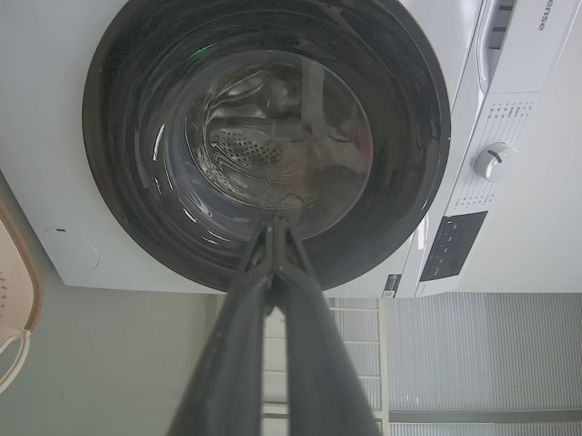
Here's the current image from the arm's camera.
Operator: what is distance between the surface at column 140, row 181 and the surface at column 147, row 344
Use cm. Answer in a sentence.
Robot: The surface at column 140, row 181 and the surface at column 147, row 344 sit about 85.1 cm from each other.
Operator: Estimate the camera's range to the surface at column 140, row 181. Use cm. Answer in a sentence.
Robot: The camera sees the surface at column 140, row 181 at a depth of 43.7 cm.
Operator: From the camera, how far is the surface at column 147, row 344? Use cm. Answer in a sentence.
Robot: The distance from the camera to the surface at column 147, row 344 is 105.3 cm.
